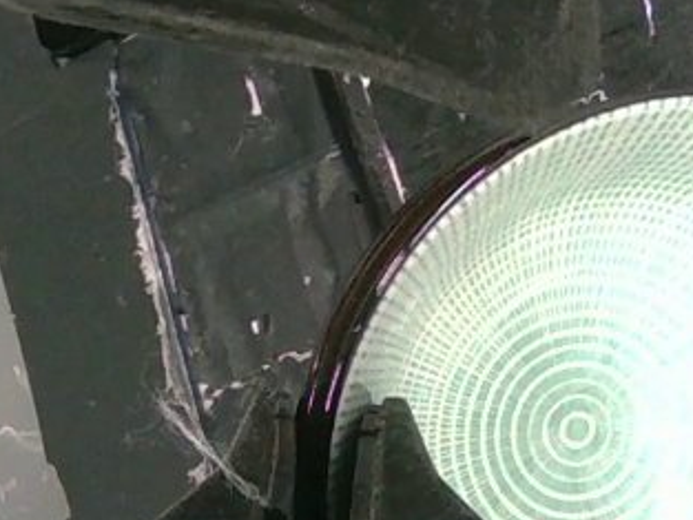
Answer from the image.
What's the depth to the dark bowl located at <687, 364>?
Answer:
15.8 cm
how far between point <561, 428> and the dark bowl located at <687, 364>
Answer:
2.4 cm
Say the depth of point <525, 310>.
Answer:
15.4 cm
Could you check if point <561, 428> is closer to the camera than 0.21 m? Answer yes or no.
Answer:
yes
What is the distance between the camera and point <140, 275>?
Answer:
28.1 cm
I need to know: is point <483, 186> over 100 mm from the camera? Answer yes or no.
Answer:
yes
